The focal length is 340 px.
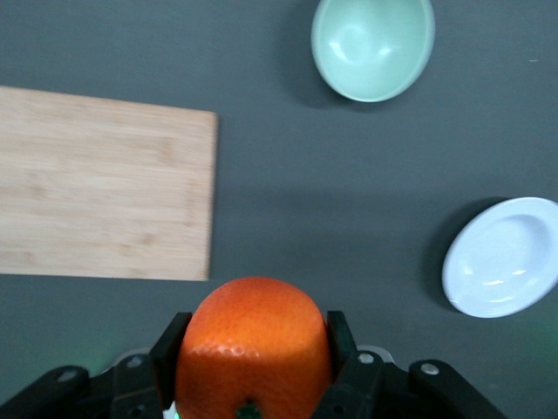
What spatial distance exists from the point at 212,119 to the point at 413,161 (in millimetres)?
288

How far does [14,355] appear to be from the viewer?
50.9 centimetres

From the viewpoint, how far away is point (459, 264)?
21.02 inches

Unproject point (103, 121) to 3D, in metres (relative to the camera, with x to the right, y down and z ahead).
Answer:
(-0.211, -0.108, 0.398)

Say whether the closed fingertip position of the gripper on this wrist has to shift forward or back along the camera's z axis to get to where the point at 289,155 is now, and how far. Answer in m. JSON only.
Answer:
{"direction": "forward", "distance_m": 0.294}

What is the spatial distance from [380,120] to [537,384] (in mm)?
686

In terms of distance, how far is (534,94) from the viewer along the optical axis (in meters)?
0.48

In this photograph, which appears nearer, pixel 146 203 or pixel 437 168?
pixel 146 203

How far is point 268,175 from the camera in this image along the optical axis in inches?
18.26

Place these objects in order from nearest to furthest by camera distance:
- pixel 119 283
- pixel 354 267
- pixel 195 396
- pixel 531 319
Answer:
1. pixel 195 396
2. pixel 119 283
3. pixel 354 267
4. pixel 531 319

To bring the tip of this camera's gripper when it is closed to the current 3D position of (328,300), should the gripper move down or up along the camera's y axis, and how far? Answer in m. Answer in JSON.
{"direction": "down", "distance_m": 0.081}

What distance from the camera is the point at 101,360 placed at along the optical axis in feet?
1.75

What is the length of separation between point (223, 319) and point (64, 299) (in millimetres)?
477

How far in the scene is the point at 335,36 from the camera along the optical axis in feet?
1.32

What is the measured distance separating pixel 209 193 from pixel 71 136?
17.4cm

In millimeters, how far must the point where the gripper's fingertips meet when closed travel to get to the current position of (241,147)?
320

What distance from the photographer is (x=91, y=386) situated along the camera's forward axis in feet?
0.35

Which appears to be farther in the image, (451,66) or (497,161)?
(497,161)

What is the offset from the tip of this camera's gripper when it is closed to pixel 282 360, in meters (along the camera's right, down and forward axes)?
(0.010, -0.012, -0.049)

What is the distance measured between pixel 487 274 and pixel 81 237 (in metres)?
0.63

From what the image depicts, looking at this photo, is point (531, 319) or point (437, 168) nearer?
point (437, 168)

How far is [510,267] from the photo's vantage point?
0.57 m

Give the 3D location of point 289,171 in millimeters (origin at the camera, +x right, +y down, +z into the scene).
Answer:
(11, -57, 466)

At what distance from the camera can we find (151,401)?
8.8 cm

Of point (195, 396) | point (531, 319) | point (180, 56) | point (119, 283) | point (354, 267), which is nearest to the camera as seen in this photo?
point (195, 396)

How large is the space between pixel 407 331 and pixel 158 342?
22.52 inches

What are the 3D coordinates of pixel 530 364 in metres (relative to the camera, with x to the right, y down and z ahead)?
(0.510, 0.309, 0.687)
